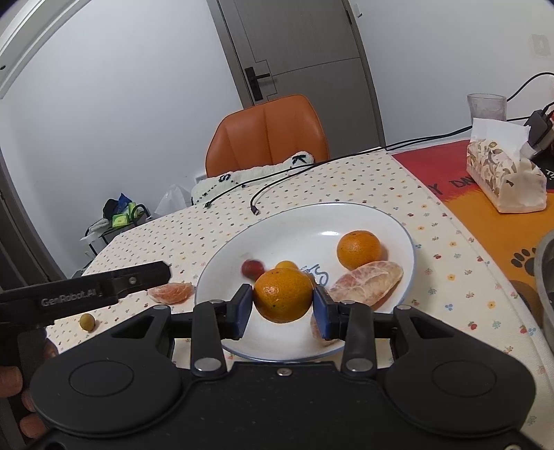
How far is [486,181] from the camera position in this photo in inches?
10.68

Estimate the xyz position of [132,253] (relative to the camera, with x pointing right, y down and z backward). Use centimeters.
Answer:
(-31.6, 5.1, -46.7)

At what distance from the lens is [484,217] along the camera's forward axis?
0.251 m

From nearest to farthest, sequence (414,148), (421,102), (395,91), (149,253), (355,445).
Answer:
(355,445) → (149,253) → (414,148) → (421,102) → (395,91)

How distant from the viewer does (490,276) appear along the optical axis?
0.176m

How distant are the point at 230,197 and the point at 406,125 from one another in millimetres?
1200

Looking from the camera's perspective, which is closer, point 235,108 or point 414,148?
point 414,148

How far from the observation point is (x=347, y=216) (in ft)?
0.943

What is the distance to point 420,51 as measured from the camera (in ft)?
2.662

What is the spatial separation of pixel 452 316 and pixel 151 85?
1972 mm

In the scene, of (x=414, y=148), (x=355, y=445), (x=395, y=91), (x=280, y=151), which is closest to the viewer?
(x=355, y=445)

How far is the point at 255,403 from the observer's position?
0.146 feet

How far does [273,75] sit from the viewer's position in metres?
1.463

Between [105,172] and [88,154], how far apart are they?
0.237 meters

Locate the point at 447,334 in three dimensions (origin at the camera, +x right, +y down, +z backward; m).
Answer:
(0.051, 0.034, -0.065)

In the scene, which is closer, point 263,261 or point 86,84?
point 263,261

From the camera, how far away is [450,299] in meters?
0.182

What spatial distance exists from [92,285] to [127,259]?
1.298 ft

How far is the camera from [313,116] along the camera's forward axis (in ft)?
2.514

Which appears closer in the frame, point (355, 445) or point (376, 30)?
point (355, 445)

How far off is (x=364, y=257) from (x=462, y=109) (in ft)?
3.027

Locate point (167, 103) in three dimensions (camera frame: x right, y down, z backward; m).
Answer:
(-0.817, -0.870, -1.509)

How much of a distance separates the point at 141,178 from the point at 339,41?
1.749 metres
